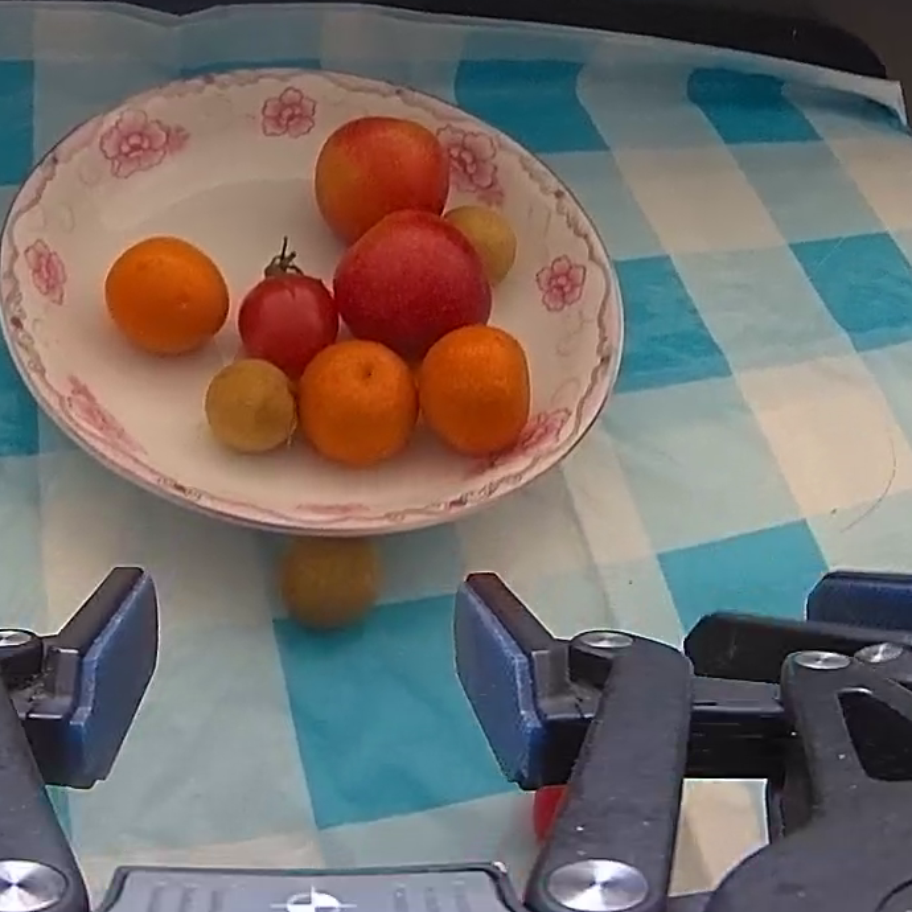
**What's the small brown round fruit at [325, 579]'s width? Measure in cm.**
2.5 centimeters

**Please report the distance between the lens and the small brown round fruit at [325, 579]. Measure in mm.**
241 millimeters

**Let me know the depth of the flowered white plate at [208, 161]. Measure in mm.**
337 millimeters

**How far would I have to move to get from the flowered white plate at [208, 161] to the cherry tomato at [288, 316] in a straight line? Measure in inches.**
3.4 inches

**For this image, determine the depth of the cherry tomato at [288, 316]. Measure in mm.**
279 millimeters

